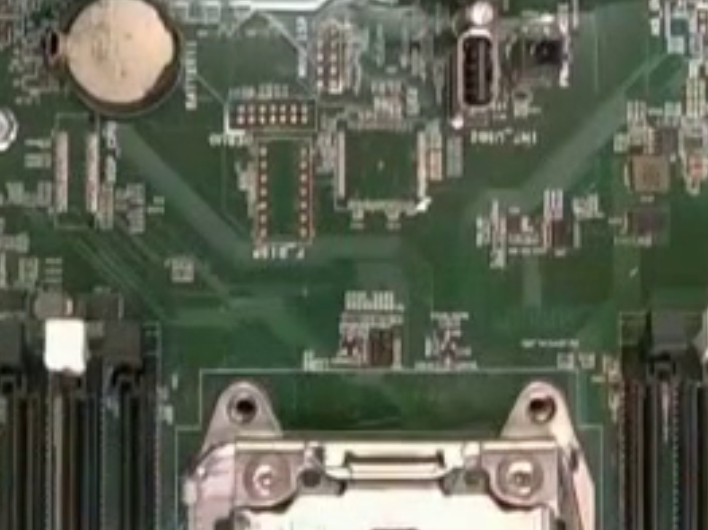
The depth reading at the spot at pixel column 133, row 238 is 20.1 cm.
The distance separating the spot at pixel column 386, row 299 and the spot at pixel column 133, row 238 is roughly 4.9 cm.
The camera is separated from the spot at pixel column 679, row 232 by 20.5 cm.
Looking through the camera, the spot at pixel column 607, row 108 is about 20.5 cm away.
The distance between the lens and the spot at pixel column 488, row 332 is 20.3 cm.
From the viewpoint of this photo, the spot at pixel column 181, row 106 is 20.3 cm away.
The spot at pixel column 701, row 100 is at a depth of 20.6 cm.
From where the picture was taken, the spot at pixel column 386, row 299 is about 20.2 cm away.
